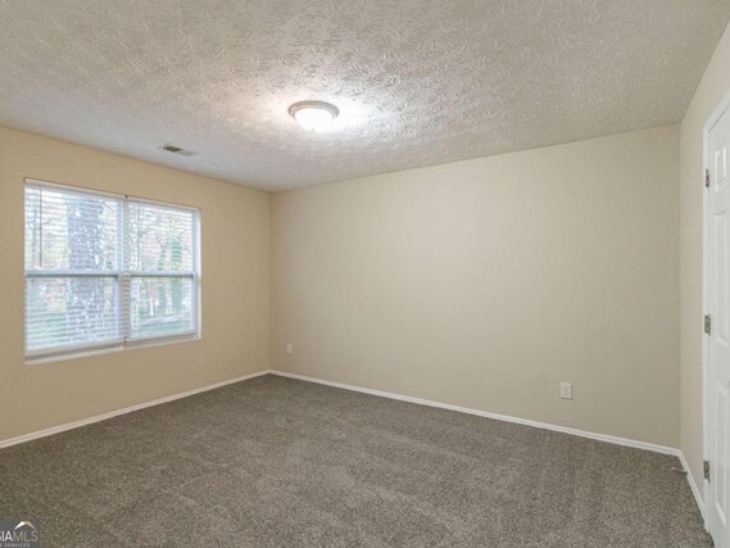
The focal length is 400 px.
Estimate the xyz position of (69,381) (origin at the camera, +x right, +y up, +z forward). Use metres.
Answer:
(-2.51, -0.92, 3.42)

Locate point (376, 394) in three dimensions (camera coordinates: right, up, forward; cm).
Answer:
(13, -132, 436)

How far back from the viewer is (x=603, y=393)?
3149 mm

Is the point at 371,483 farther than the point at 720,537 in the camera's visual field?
Yes

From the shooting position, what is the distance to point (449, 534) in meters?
2.02

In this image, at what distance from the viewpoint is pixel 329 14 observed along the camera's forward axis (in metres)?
1.69

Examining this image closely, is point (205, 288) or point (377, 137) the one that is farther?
point (205, 288)

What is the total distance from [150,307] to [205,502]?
7.87 feet

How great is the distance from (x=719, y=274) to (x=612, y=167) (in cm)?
148

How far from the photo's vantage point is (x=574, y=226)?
3261mm

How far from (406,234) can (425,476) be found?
92.9 inches

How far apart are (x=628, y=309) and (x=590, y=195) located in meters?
0.94

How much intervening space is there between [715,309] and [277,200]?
4.51 metres

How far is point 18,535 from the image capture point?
201cm

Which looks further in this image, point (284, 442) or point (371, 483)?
point (284, 442)

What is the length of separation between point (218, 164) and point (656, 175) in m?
3.80

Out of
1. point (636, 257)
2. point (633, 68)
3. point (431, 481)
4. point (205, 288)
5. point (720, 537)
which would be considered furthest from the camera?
point (205, 288)

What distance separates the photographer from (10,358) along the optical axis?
3.08 metres

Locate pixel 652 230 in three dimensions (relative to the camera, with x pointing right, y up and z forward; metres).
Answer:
(2.13, 0.32, 2.94)

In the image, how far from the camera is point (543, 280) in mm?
3407

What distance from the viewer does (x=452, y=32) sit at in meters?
1.83

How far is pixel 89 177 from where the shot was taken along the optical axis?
3.52 metres

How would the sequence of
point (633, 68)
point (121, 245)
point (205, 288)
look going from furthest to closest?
point (205, 288)
point (121, 245)
point (633, 68)
